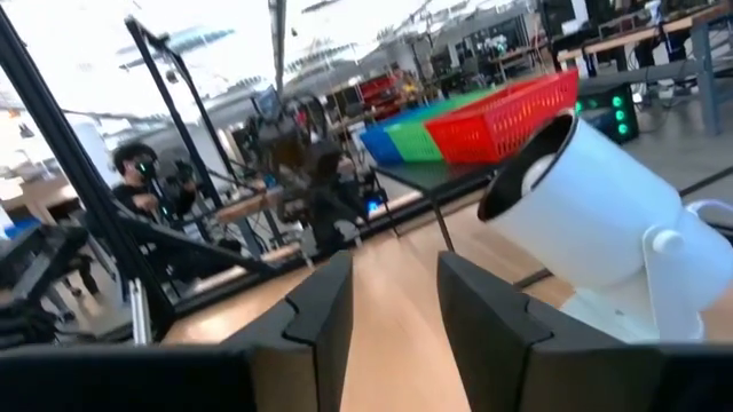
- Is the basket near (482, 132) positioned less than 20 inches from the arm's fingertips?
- Yes.
